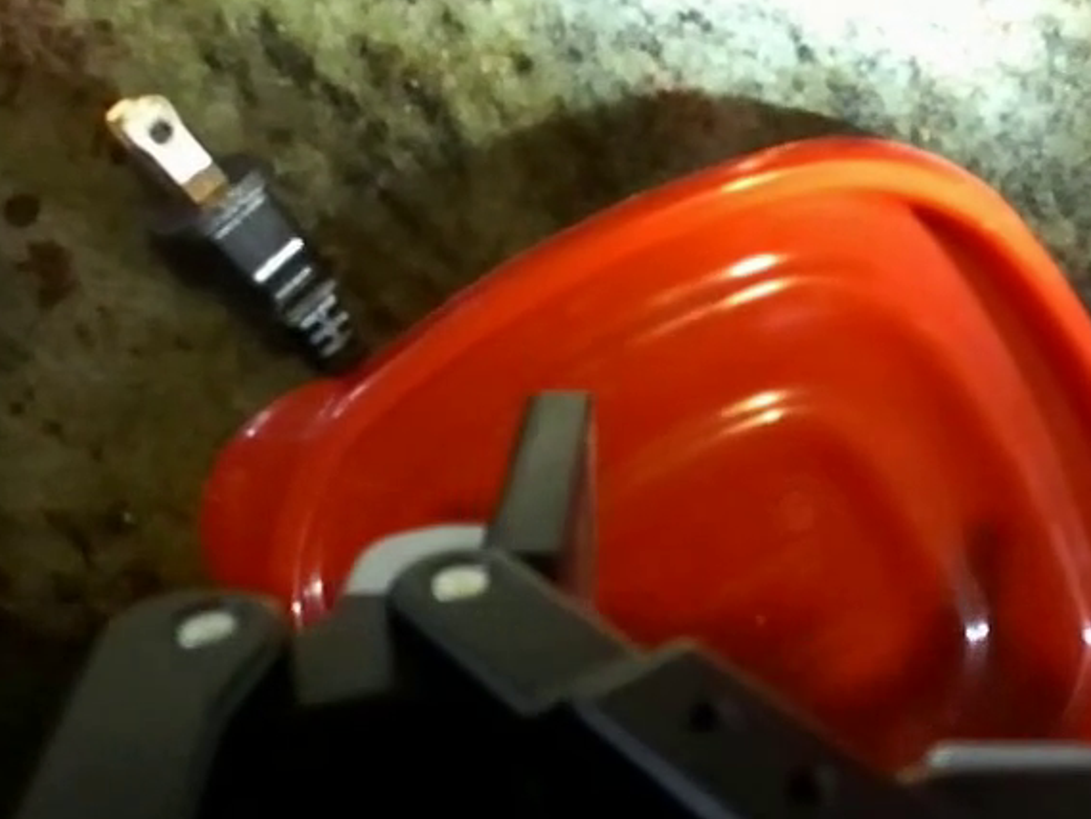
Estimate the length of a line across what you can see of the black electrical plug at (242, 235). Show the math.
True size ≈ 5.4 cm
Endpoints: (113, 106), (361, 354)
Apparent size = √((361 - 113)² + (354 - 106)²) = 351 px
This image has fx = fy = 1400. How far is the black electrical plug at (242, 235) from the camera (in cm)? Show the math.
Distance = focal length · true size / apparent size = 1400 · 5.4 / 351 = 21.5 cm
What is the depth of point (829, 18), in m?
0.25
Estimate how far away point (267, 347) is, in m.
0.24
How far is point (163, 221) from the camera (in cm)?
22.2
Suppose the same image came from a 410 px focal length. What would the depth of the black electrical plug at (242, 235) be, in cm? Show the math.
Distance = focal length · true size / apparent size = 410 · 5.4 / 351 = 6.3 cm
